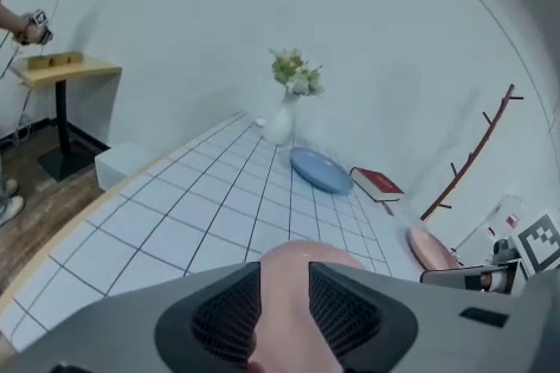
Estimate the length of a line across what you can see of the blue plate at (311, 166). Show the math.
Actual span ≈ 23.8 cm
Edge pixels: (290, 154), (351, 188)
Span in pixels = √((351 − 290)² + (188 − 154)²) = 70 px
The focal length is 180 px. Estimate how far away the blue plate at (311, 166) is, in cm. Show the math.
Depth = focal length × actual span ÷ span in pixels = 180 × 23.8 ÷ 70 = 61.2 cm
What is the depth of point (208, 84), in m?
0.842
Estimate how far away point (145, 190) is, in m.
0.241
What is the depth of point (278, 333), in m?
0.163
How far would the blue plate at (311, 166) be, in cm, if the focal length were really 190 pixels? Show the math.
Depth = focal length × actual span ÷ span in pixels = 190 × 23.8 ÷ 70 = 64.6 cm
